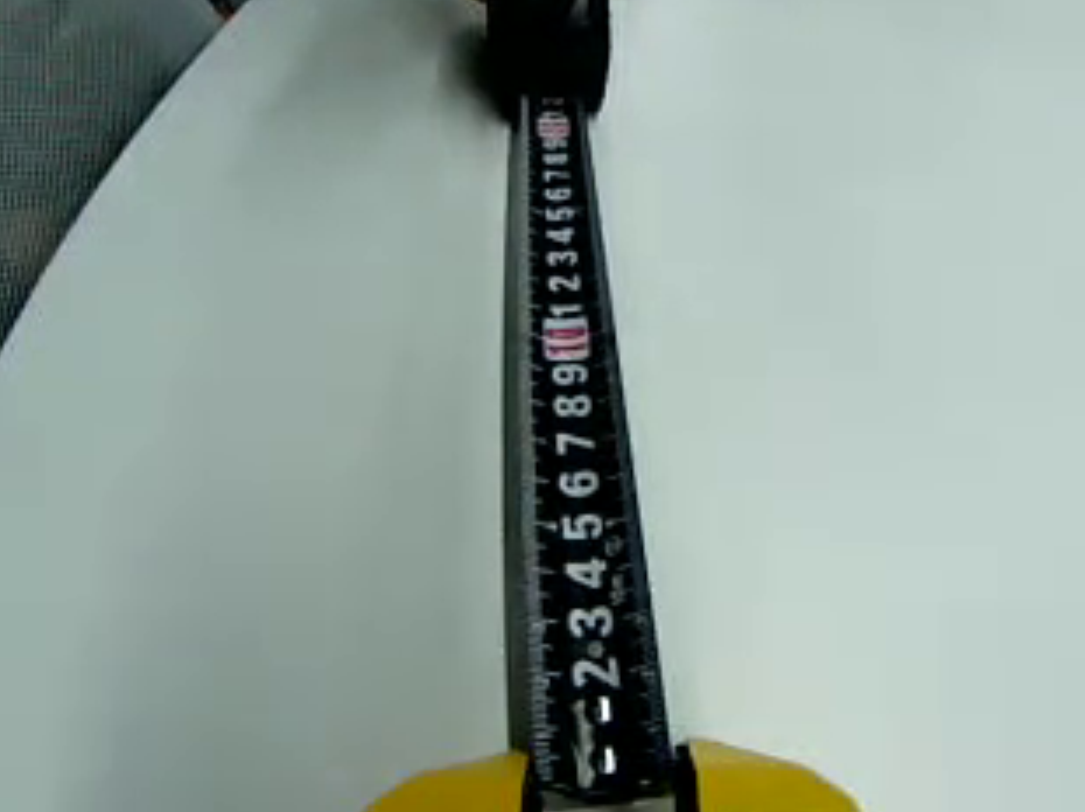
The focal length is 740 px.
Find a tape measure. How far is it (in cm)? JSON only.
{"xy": [600, 747], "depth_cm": 11.1}
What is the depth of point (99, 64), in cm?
28.1
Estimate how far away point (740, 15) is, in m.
0.33
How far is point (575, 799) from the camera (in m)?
0.11
